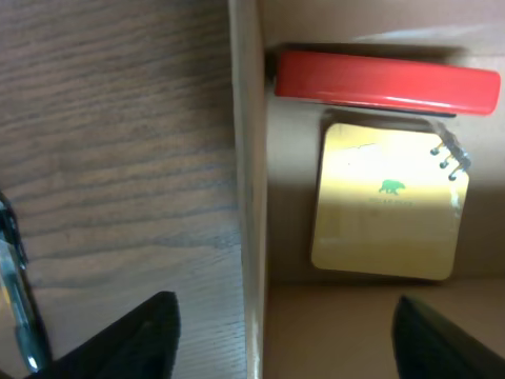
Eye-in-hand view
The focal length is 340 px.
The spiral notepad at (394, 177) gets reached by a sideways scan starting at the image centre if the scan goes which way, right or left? Right.
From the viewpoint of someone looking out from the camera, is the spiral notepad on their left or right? Right.
